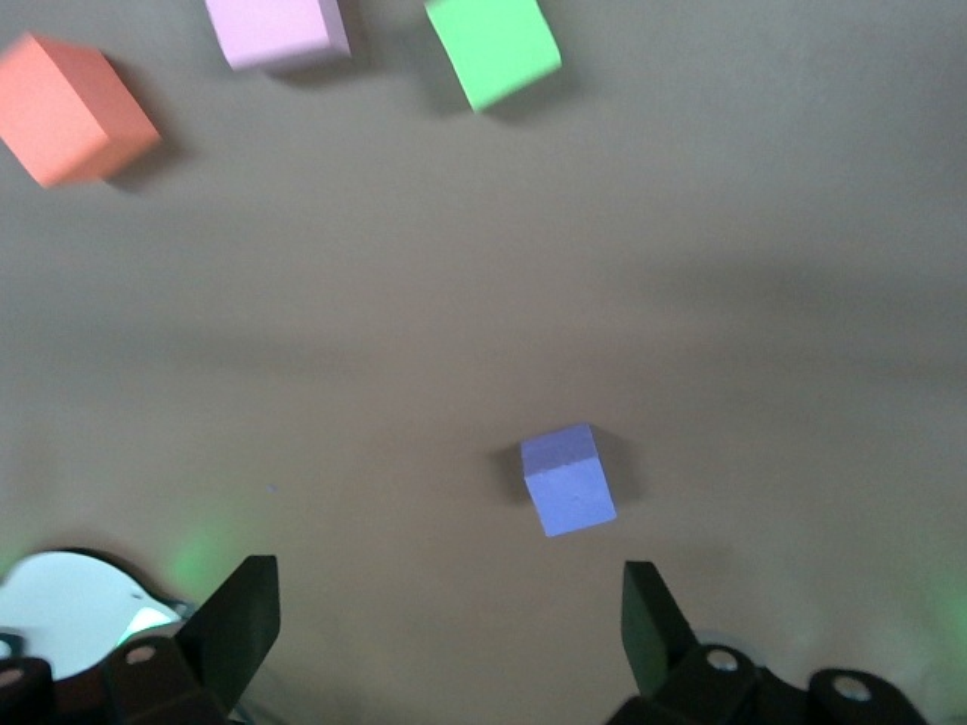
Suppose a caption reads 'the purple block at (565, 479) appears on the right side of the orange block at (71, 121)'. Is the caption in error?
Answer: no
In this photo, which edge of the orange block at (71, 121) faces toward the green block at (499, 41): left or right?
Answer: right
